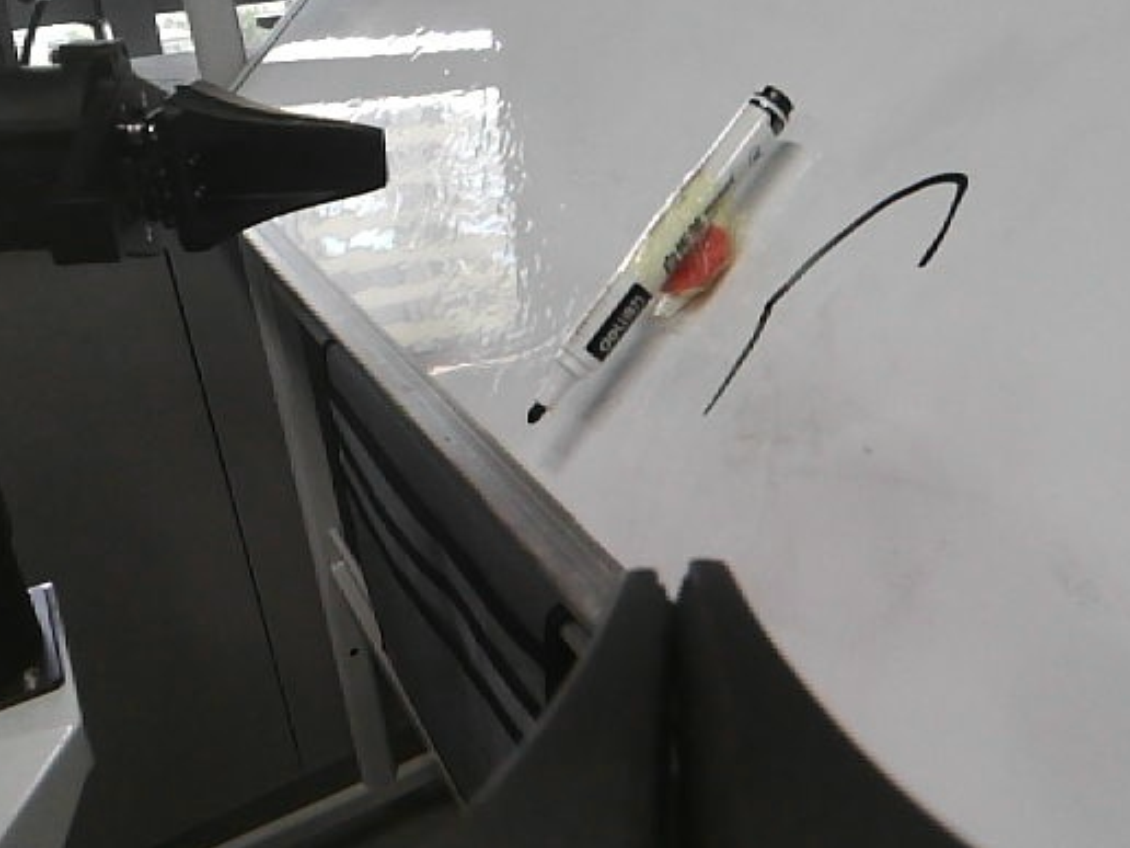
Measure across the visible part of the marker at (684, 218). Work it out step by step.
Real size ≈ 14.1 cm
Opposite edges: (528, 415), (785, 94)
Size in pixels = √((785 - 528)² + (415 - 94)²) = 411 px
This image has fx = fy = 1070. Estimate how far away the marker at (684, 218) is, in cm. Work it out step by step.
Distance = focal length · real size / size in pixels = 1070 · 14.1 / 411 = 36.7 cm
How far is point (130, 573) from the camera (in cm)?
100.0
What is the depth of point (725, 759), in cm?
7.6
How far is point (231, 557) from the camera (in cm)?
103.8
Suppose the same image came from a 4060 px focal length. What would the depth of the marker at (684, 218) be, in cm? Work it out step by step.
Distance = focal length · real size / size in pixels = 4060 · 14.1 / 411 = 139.3 cm
